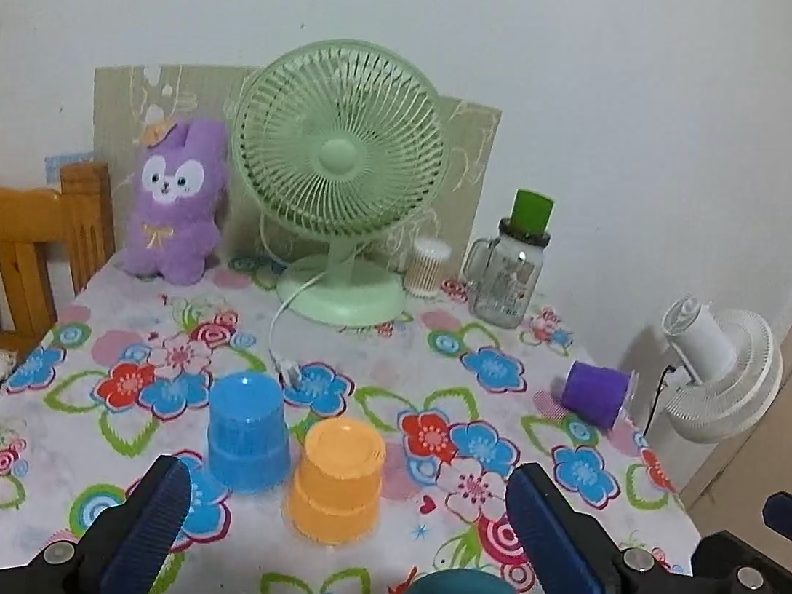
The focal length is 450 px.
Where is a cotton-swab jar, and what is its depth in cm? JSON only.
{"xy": [428, 266], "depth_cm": 62.2}
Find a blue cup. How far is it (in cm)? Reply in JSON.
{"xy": [247, 432], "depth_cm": 29.4}
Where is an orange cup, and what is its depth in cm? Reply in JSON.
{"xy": [338, 481], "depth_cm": 26.6}
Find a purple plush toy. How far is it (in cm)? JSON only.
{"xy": [177, 199], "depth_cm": 52.9}
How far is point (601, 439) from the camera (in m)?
0.437
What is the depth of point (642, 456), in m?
0.418
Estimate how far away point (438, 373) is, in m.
0.497
